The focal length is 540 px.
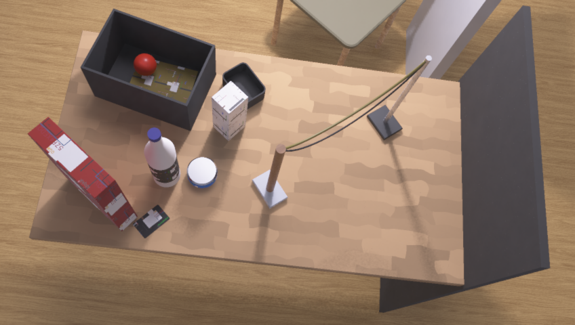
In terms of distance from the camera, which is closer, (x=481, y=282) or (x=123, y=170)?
(x=481, y=282)

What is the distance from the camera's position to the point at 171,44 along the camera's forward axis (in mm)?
1560

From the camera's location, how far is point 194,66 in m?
1.632

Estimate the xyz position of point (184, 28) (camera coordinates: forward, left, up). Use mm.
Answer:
(2709, 513, 669)

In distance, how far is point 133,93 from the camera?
4.823 feet

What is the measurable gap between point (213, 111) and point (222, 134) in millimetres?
115

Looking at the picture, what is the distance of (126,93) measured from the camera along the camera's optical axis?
4.877 feet

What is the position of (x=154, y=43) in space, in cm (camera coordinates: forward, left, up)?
(159.1, 39.1, 34.9)

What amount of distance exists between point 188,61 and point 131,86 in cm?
24.8

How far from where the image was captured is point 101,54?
4.964ft

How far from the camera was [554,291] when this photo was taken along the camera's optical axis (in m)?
2.464

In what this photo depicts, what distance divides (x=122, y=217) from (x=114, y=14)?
566 mm

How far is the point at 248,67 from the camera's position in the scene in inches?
63.76

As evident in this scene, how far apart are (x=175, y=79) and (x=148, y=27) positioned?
166 millimetres

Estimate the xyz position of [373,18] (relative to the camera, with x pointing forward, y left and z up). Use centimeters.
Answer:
(230.0, -36.4, 61.1)

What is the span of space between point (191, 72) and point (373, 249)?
741mm

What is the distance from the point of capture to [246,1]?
2804 millimetres

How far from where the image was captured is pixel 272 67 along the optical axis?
168.4 cm

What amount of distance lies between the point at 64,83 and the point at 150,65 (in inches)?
47.18
